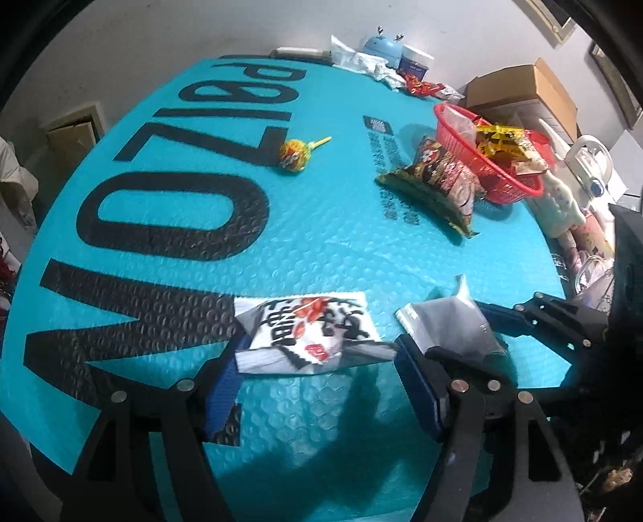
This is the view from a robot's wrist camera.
Report the depth value at the teal mat at x=322, y=241. In metres, please. Answer in JSON. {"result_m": 0.166}
does the spot at pixel x=421, y=396 sit further than 0.05 m away from the lens
Answer in JSON. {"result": true}
In terms of depth, which comes first from the camera: the spot at pixel x=486, y=217 or the spot at pixel x=344, y=102? Answer in JSON. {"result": "spot at pixel x=486, y=217"}
Check if the spot at pixel x=124, y=152 is closer to camera than the spot at pixel x=437, y=81. Answer in JSON. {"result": true}
how far away is the spot at pixel x=290, y=465 from the camera in this shot
In metres, please. Answer in JSON. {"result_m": 0.098}
